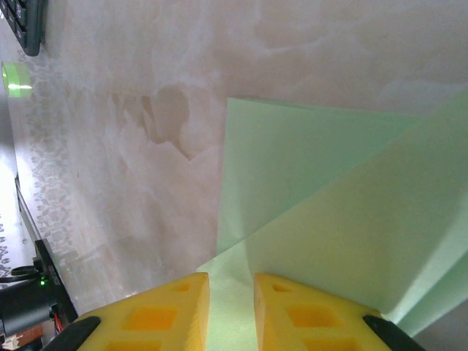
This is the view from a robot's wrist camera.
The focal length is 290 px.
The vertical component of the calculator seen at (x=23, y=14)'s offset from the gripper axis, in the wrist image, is nine centimetres up.
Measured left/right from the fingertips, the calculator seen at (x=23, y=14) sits seventeen centimetres to the left.
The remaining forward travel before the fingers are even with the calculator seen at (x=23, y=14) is twenty centimetres.
